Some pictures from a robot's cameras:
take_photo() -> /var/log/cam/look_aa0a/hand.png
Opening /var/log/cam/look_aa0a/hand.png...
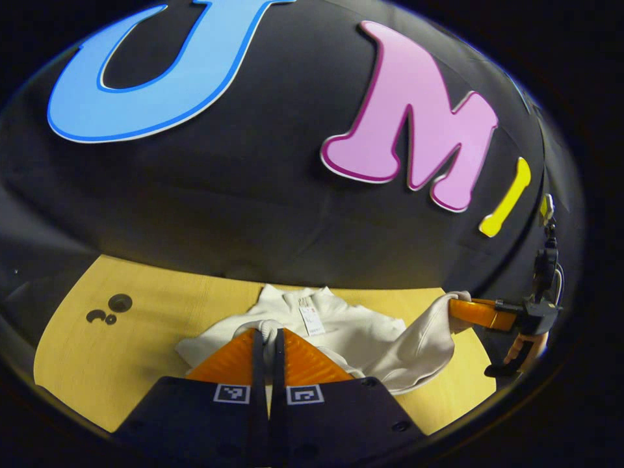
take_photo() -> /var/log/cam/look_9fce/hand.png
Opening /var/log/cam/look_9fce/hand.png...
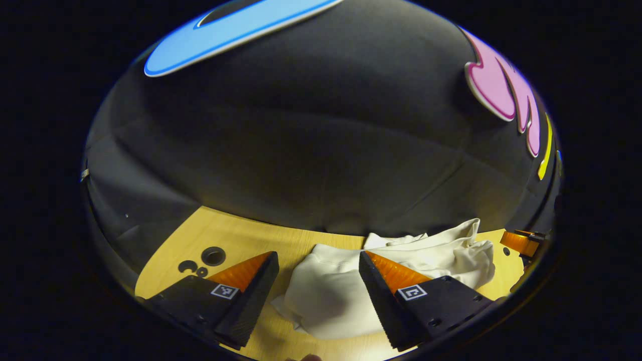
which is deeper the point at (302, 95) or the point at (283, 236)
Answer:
point at (283, 236)
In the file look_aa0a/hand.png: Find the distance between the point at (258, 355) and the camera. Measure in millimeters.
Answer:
89
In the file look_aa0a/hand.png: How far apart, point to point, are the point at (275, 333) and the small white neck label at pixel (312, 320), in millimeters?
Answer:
333
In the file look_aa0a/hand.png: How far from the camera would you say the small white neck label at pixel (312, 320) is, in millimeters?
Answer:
420
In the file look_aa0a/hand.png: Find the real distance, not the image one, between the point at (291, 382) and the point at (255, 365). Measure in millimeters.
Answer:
22
